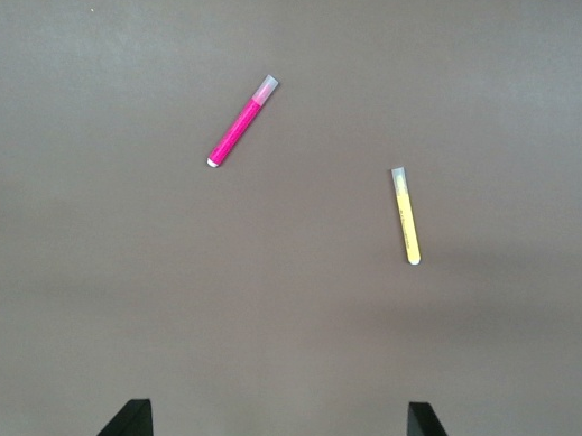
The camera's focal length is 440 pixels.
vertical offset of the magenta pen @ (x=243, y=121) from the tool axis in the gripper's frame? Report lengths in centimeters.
18.1cm up
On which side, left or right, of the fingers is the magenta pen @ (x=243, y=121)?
Left
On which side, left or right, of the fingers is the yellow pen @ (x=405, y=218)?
Right
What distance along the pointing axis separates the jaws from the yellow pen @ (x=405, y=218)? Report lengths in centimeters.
42.1cm
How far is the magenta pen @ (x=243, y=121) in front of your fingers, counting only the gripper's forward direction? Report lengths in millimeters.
399mm
